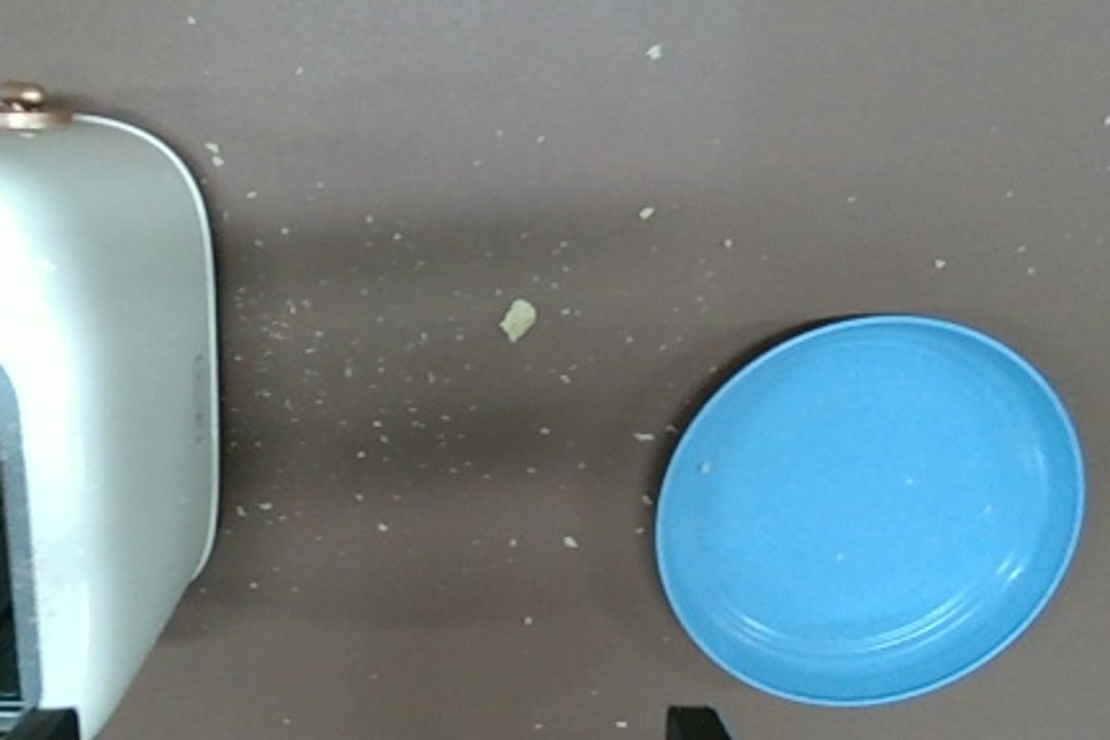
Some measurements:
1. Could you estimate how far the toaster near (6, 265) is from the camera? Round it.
Approximately 0.30 metres.
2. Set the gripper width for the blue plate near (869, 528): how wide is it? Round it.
Approximately 0.20 metres.
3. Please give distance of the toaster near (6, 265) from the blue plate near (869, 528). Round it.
Approximately 0.40 metres.
